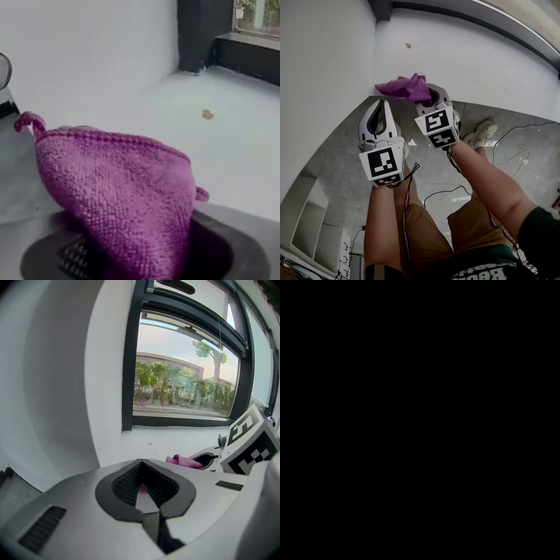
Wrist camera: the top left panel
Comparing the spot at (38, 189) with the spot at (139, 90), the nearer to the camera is the spot at (139, 90).
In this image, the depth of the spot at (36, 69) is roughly one hundred fifty-six millimetres.
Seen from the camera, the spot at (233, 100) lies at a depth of two hundred fourteen millimetres.
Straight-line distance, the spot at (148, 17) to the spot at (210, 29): one hundred five millimetres.
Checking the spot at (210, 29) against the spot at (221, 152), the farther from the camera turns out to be the spot at (210, 29).
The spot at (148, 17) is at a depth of two hundred five millimetres.
